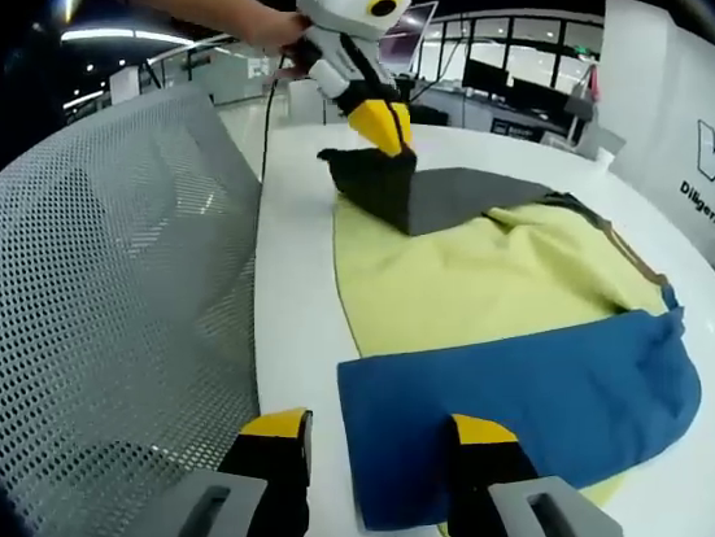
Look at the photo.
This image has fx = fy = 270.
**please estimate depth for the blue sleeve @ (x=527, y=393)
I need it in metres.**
Close to 0.118 metres.

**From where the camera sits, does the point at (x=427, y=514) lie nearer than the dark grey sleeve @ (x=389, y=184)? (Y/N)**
Y.

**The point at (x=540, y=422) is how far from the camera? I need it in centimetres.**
Around 10.5 centimetres.

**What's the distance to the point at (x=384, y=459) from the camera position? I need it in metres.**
Its depth is about 0.099 metres.

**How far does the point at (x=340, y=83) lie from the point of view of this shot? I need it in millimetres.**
Maybe 171 millimetres.

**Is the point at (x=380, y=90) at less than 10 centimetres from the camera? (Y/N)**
N.

